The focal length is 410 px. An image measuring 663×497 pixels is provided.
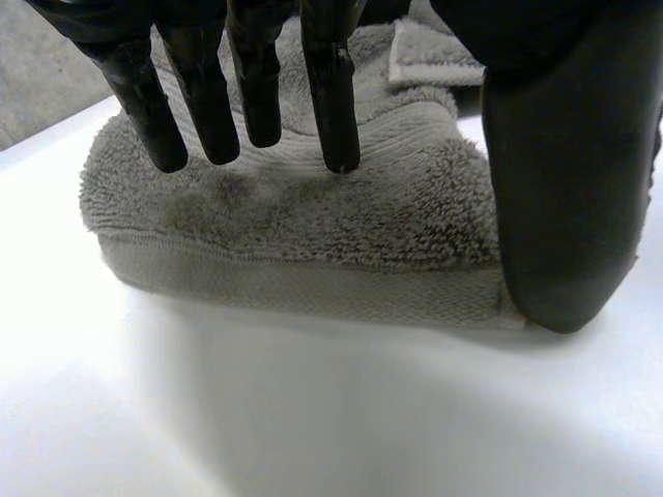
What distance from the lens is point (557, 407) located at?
168mm

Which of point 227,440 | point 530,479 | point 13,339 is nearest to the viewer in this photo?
point 530,479

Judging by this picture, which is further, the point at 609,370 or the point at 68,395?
the point at 68,395

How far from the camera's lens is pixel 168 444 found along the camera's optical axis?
190 millimetres

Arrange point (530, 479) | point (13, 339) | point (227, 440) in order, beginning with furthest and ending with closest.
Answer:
1. point (13, 339)
2. point (227, 440)
3. point (530, 479)

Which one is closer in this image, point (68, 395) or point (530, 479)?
point (530, 479)

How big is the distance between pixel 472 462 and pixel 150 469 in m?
0.141

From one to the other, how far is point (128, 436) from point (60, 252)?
0.172m

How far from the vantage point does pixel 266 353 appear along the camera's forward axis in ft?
0.692

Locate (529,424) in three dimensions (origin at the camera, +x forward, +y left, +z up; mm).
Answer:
(166, -81, -71)

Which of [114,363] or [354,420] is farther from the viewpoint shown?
[114,363]

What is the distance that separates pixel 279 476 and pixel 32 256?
25.8 cm

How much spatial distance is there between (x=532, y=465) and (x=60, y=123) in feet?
2.157

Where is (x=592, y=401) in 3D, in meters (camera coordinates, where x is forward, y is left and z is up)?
(0.167, -0.107, -0.062)

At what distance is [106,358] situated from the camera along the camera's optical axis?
0.228 m

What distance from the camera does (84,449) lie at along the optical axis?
194 millimetres

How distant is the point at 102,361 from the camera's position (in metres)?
0.228

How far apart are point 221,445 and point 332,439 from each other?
0.052 m

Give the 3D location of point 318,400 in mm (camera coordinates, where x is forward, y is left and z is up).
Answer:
(190, 7, -69)

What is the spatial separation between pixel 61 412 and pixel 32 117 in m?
0.504

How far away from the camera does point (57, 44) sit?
1.800 feet

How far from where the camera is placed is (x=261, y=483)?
0.171 metres

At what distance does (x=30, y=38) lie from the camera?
0.527m
